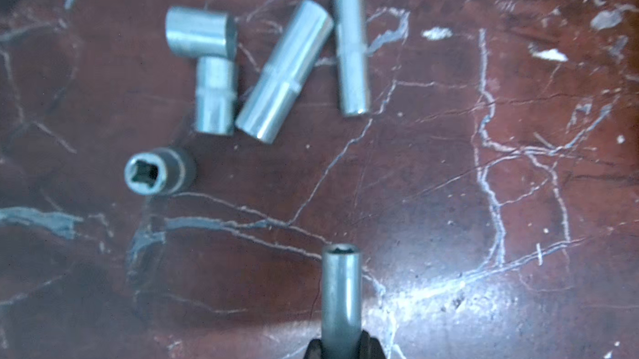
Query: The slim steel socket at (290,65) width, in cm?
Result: 1.4 cm
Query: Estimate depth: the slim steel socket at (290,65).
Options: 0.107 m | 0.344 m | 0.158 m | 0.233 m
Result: 0.107 m
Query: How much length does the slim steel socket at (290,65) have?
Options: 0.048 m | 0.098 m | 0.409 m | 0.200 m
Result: 0.048 m
